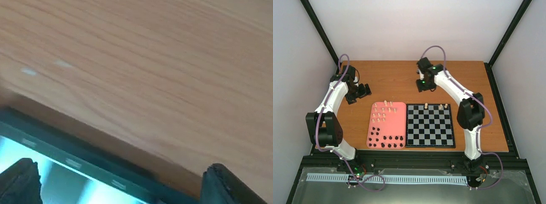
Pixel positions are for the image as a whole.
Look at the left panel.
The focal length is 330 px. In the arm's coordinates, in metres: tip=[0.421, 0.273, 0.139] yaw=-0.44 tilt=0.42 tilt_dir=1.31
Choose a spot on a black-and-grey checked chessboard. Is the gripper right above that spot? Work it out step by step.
Black-and-grey checked chessboard: at (95, 199)
Spot straight below the gripper: (139, 107)
Gap right in the image ≈ -0.028 m
Gap up in the image ≈ -0.057 m
Image right, in the arm's axes = (cos(yaw), sin(yaw)) = (cos(-0.44), sin(-0.44)) = (0.905, -0.426)
Image up, in the arm's axes = (-sin(yaw), cos(yaw)) = (0.426, 0.905)
Move = gap right × image right + gap up × image up = -0.028 × (0.905, -0.426) + (-0.057) × (0.426, 0.905) = (-0.050, -0.040) m
Goal = tip + move = (0.421, 0.273) + (-0.050, -0.040) = (0.371, 0.233) m
Length of the move = √((-0.050)² + (-0.040)²) = 0.064 m
Lined up (within 0.02 m)? 0.064 ≥ 0.02, so no
